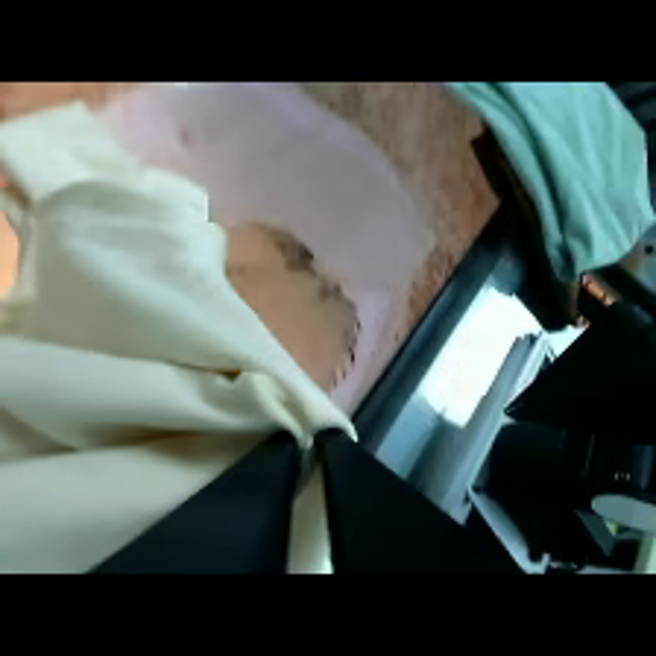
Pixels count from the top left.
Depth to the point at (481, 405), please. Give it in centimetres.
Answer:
The point at (481, 405) appears at a camera distance of 71 centimetres.
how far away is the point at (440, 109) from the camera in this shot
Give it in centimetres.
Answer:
Seen from the camera, the point at (440, 109) lies at a depth of 78 centimetres.
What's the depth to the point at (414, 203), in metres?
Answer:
From the lens, the point at (414, 203) is about 0.73 metres away.
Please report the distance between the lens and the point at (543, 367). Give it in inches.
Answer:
The point at (543, 367) sits 31 inches from the camera.
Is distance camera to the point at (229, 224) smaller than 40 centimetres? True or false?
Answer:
False
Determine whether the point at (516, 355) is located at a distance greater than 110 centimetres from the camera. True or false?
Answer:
False
